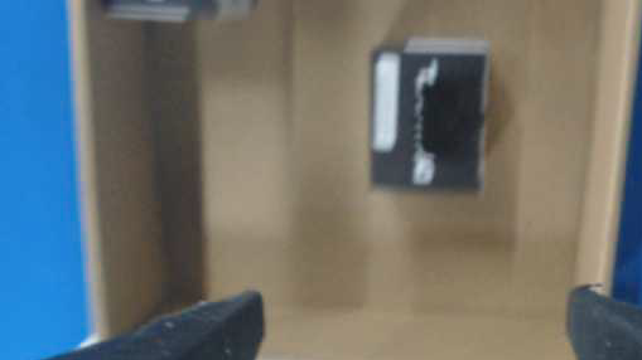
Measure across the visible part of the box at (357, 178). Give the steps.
Actual size: about 21.8 cm
Opposite edges: (81, 178), (622, 178)
Size in pixels = 622 - 81 = 541 px
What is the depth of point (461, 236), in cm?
40.1
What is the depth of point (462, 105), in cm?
32.9
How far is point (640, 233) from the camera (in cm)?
39.2
